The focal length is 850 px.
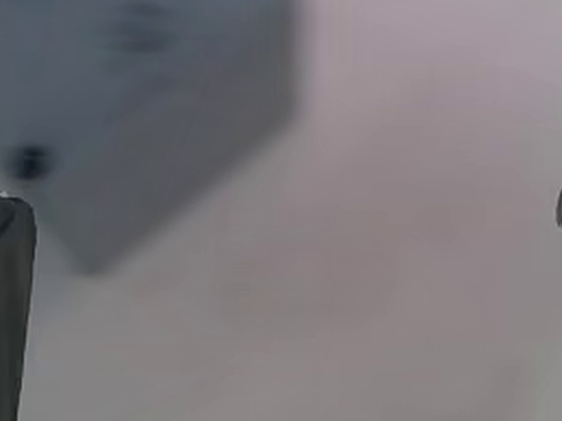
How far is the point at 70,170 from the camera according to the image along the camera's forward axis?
0.15 m

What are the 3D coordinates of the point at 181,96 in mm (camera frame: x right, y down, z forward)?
(-19, -22, 160)

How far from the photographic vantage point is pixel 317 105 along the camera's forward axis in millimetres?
214

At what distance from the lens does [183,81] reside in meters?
0.16

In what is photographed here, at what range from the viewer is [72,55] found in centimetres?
16.1

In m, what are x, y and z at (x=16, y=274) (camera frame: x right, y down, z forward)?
(-0.028, 0.007, 0.090)

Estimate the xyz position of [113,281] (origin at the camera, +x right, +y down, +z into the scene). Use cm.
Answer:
(-4.0, 1.7, 20.3)

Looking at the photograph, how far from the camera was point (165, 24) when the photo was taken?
162 millimetres

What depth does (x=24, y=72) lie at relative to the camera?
0.16 metres

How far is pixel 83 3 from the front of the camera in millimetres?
165

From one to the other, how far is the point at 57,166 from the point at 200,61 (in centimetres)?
3.3

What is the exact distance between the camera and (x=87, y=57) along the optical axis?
0.528 feet

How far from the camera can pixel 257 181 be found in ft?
0.68
